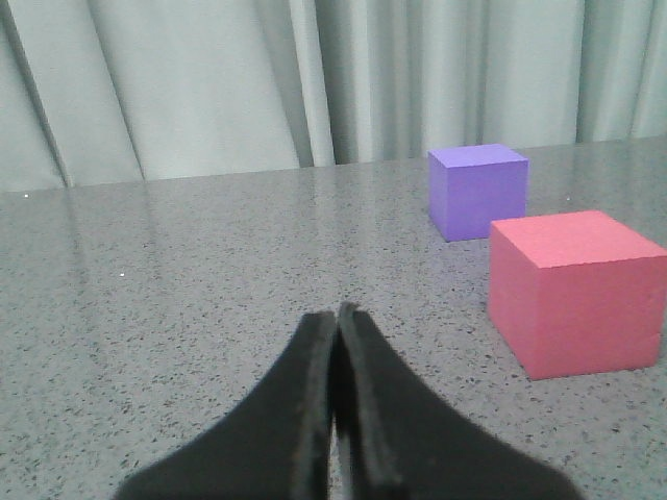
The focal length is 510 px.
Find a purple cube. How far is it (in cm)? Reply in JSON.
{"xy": [478, 190], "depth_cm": 38.2}
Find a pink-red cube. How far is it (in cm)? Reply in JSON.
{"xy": [575, 293], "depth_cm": 22.5}
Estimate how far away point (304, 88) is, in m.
0.607
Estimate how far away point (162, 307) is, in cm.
33.5
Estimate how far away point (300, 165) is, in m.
0.662
